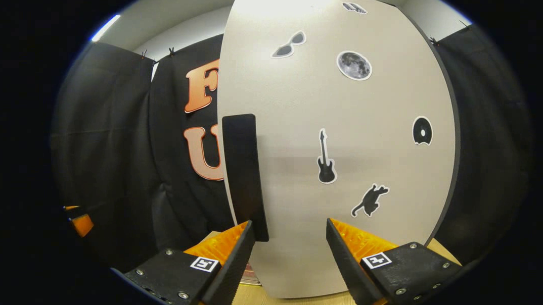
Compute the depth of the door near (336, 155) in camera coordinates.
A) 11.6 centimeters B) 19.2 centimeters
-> B
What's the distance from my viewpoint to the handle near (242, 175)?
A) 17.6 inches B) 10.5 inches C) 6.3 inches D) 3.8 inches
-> C
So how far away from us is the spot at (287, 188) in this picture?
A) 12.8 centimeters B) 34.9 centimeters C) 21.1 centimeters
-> C
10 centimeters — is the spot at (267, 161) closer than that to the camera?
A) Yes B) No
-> B
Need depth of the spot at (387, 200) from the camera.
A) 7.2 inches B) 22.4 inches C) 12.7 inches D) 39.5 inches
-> A
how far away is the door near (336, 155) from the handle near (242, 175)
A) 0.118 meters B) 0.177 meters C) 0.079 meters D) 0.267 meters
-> A
